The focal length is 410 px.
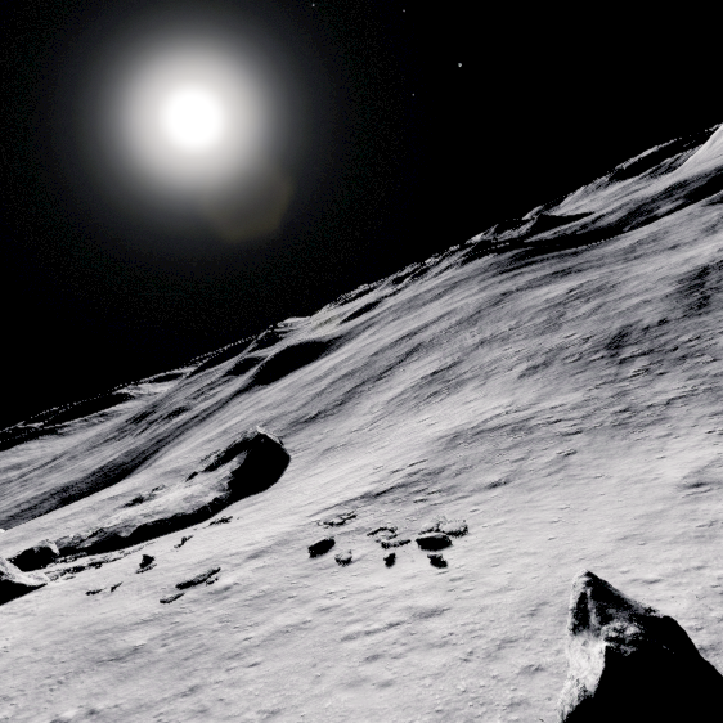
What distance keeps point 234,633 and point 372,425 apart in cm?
3650

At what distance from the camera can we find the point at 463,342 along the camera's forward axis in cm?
6577

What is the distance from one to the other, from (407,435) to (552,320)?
29.6 m

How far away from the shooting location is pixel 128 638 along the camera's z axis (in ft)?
50.7

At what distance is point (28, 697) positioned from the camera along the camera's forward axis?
1328 cm

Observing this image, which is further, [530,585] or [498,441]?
[498,441]

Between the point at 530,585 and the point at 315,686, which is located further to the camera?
the point at 530,585

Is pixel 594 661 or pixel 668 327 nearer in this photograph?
pixel 594 661

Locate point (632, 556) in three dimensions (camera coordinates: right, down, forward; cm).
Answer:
(798, 578, 1195)

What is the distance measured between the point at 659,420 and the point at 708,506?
10.0 meters

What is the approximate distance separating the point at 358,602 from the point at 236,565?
30.8 feet

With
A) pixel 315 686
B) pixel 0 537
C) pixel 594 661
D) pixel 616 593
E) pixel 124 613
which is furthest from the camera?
pixel 0 537

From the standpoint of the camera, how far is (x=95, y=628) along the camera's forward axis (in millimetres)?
17168

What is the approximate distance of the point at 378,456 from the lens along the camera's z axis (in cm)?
3364

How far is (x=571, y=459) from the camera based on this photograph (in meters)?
20.7

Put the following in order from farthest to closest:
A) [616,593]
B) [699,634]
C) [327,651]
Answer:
[327,651] → [699,634] → [616,593]

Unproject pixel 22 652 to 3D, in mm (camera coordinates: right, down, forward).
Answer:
(-14168, 12224, 16708)

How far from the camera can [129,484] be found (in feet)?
247

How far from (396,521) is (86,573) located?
2223cm

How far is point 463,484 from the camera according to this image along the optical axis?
2219 cm

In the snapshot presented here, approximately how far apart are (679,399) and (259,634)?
84.9 ft

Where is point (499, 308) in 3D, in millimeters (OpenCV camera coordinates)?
(25558, -9614, 76626)

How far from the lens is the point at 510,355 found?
48.8 m
